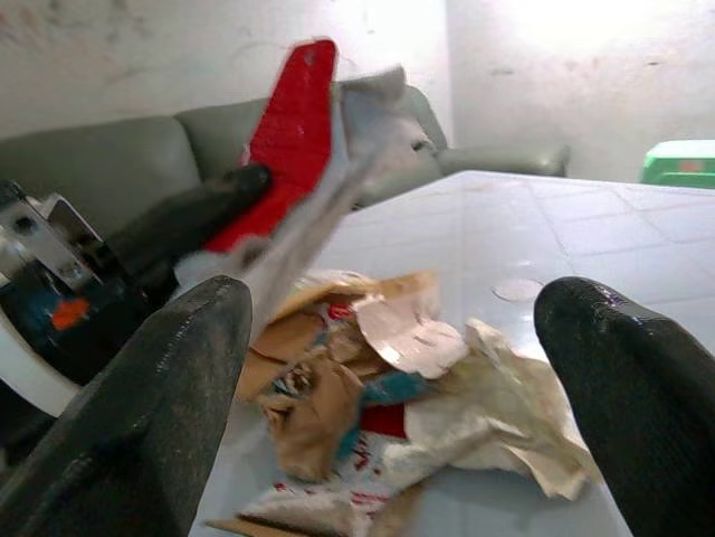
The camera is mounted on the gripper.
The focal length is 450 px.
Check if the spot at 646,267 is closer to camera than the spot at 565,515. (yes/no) no
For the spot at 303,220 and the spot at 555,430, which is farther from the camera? the spot at 555,430
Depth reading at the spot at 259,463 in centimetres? 27.2 cm
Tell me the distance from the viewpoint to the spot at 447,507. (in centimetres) 22.3 cm
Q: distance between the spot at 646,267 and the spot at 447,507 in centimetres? 33.3 cm
